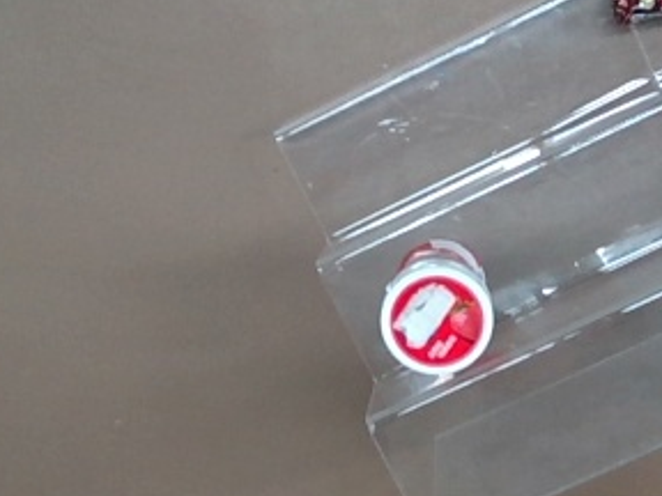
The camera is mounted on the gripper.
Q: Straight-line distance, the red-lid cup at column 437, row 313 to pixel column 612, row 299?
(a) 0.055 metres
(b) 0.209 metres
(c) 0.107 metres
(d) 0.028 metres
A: b
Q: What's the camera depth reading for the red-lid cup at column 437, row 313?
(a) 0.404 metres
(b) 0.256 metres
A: a
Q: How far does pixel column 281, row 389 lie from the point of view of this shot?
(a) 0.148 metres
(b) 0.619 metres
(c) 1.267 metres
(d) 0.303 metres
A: b
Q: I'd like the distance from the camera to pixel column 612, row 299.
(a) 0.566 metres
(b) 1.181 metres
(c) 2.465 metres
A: a
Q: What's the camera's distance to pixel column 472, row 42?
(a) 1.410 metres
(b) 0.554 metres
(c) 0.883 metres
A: b
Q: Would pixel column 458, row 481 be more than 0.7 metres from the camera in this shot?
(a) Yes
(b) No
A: b
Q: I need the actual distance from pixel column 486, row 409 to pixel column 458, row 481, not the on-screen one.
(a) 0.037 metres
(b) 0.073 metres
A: b
